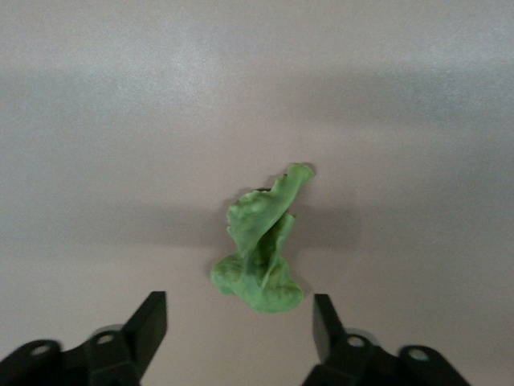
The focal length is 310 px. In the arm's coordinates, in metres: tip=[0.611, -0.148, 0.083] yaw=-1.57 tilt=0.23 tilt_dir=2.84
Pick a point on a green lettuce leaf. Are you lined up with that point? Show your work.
Green lettuce leaf: pixel (260, 250)
Going straight down, the gripper lands at: (249, 263)
Offset right in the picture ≈ 0.007 m
Offset up in the picture ≈ 0.004 m
Picture right, in the arm's axes = (cos(yaw), sin(yaw)) = (cos(-1.57), sin(-1.57)) = (0.001, -1.000)
Picture up, in the arm's axes = (-sin(yaw), cos(yaw)) = (1.000, 0.001)
Move = offset right × picture right + offset up × picture up = 0.007 × (0.001, -1.000) + 0.004 × (1.000, 0.001) = (0.004, -0.007) m
New position = tip + move = (0.611, -0.148) + (0.004, -0.007) = (0.615, -0.155) m
Distance to move = √(0.004² + (-0.007)²) = 0.008 m
Lined up (within 0.02 m)? 0.008 < 0.02, so yes
